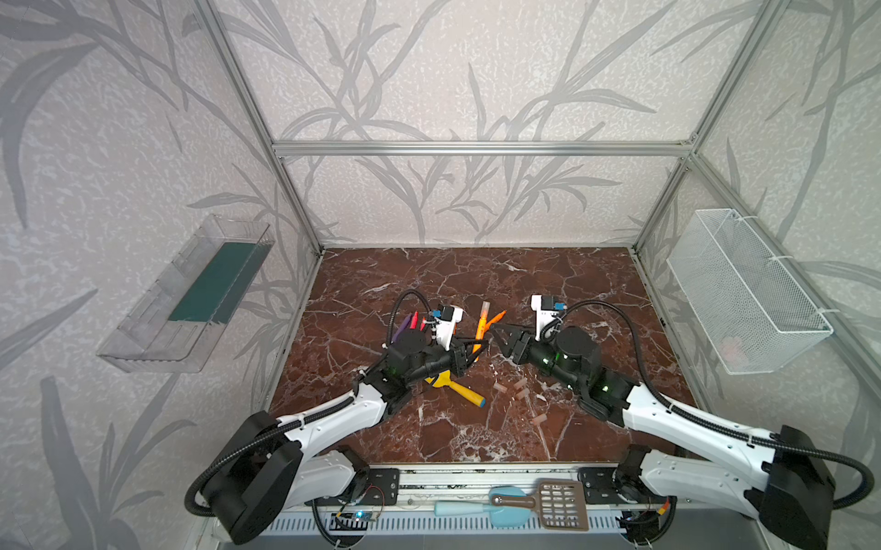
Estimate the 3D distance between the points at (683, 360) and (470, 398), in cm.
65.2
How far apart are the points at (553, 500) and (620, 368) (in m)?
0.391
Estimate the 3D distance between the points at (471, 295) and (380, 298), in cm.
29.3
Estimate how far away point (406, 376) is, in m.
0.630
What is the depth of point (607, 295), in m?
1.105
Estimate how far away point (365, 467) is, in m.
0.663
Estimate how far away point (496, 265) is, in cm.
118.5
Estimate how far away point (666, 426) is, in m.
0.506
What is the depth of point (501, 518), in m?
0.718
